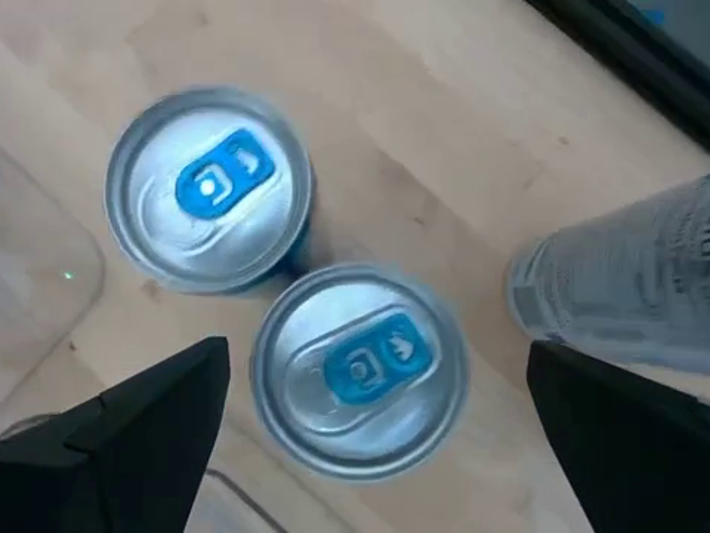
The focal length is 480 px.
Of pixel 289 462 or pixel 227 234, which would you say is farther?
pixel 289 462

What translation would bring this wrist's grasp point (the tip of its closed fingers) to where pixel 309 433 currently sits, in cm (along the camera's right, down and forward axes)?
(-1.6, 2.0, 0.3)

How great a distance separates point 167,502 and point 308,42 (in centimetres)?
23.8

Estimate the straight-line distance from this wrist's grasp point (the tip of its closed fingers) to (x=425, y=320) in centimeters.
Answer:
1.3

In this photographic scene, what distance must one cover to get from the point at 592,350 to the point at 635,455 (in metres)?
0.109

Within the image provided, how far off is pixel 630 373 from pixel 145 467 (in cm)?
8.3

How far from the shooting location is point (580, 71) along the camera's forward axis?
10.02 inches

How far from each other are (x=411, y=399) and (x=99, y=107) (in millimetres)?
235

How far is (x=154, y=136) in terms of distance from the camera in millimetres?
117

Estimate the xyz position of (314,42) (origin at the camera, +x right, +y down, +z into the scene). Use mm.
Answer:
(-22, -119, 254)

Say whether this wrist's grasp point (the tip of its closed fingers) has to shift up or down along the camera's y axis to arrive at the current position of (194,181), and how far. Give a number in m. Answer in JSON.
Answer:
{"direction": "up", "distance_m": 0.040}

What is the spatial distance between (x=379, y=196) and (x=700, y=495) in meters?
0.199

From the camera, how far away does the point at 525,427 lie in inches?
9.55

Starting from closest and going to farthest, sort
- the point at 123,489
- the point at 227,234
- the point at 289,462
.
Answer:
the point at 123,489, the point at 227,234, the point at 289,462

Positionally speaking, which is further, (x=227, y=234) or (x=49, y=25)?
(x=49, y=25)

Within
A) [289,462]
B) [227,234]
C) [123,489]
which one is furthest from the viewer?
[289,462]

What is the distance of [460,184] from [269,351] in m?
0.167

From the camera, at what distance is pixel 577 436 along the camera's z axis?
90mm

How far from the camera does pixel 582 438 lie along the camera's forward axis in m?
0.088

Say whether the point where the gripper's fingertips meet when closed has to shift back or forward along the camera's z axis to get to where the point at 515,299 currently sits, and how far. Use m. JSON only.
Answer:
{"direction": "forward", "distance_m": 0.118}

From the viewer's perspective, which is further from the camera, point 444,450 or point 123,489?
point 444,450

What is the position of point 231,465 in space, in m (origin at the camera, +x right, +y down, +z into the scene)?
(-0.063, 0.101, 0.239)

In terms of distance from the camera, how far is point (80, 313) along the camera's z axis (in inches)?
9.57

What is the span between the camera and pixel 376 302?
0.378 feet

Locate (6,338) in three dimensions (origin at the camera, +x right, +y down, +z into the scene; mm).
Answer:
(-183, 38, 242)

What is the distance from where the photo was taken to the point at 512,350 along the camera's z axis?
9.65 inches

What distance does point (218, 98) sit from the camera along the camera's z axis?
0.118 meters
